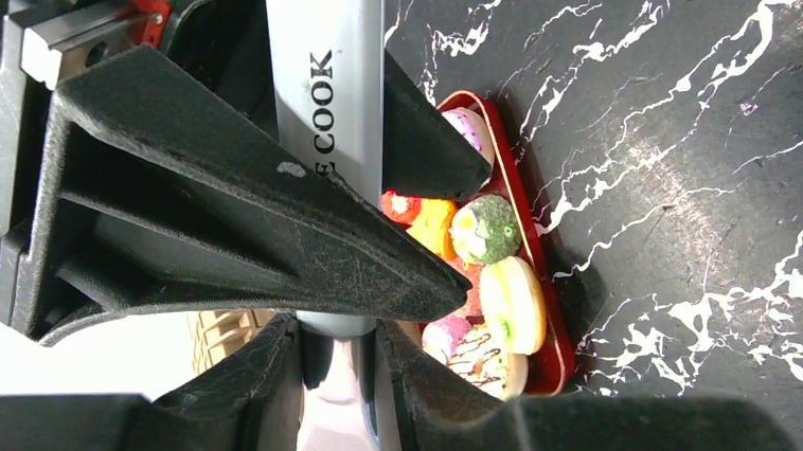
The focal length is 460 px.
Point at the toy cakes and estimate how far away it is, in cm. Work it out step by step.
Pixel: (485, 228)
Opposite edges: (451, 241), (516, 219)
Size in the image = √((516 - 451)² + (241 - 219)²) = 69 px
Actual size ≈ 5.1 cm
Depth = focal length · actual size / size in the image = 460 · 5.1 / 69 = 34.0 cm
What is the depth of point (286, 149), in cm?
9.2
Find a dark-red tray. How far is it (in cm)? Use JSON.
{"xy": [553, 365], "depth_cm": 33.0}
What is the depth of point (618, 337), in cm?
29.1
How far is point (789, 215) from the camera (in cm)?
20.5
